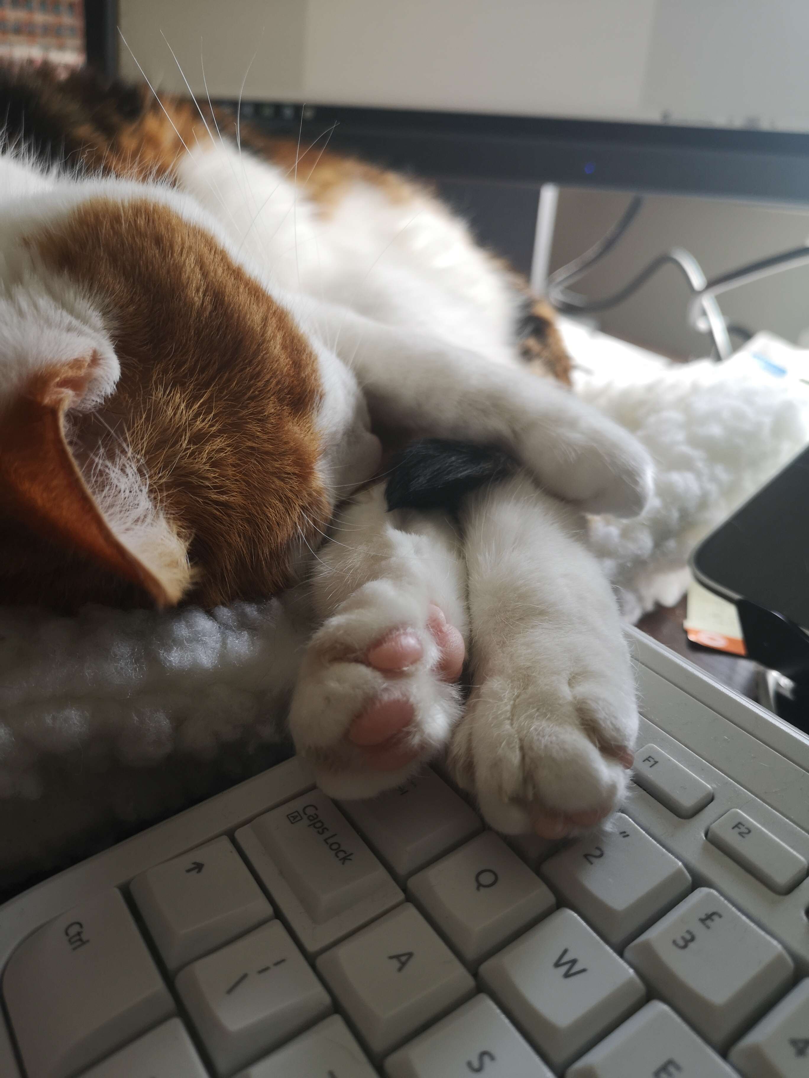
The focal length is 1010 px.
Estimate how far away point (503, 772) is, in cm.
13.6
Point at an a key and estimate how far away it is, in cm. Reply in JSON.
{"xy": [712, 965], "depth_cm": 12.2}
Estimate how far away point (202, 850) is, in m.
0.136
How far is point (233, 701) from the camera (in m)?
0.153
